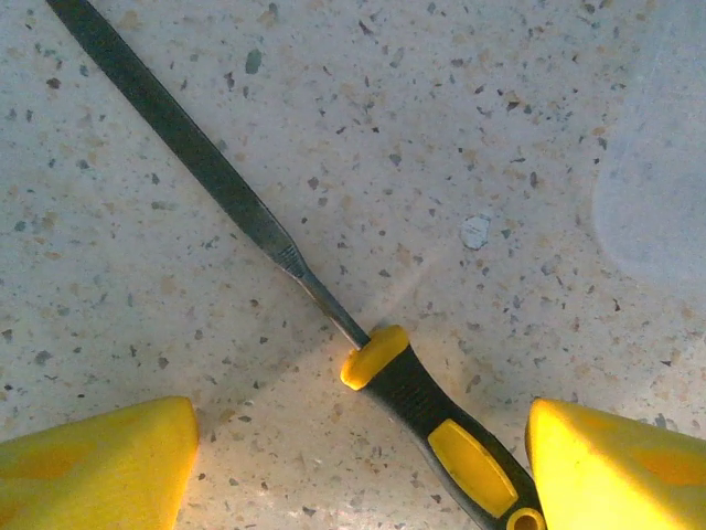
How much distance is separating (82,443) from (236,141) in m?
0.06

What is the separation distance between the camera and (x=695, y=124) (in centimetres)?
11.1

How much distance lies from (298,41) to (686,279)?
115 mm

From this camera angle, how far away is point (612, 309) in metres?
0.11

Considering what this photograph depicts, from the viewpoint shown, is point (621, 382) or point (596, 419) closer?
point (596, 419)

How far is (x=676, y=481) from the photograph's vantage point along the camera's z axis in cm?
6.1

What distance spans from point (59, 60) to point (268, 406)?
0.09m

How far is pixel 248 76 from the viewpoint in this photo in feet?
0.31

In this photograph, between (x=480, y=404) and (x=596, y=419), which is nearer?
(x=596, y=419)

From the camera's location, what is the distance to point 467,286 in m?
0.10

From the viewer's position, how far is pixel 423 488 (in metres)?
0.10

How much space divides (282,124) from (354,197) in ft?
0.07

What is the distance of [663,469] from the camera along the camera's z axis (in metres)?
0.07

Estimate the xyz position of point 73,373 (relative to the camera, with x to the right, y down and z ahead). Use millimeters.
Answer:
(-60, 23, 91)

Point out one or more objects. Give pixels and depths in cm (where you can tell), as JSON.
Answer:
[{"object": "speckled table", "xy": [496, 133], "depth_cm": 10.3}, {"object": "needle file", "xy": [277, 244]}]

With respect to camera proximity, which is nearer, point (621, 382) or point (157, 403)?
point (157, 403)

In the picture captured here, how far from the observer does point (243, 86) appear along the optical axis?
0.09 m

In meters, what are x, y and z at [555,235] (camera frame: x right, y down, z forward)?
(0.050, -0.007, 0.106)
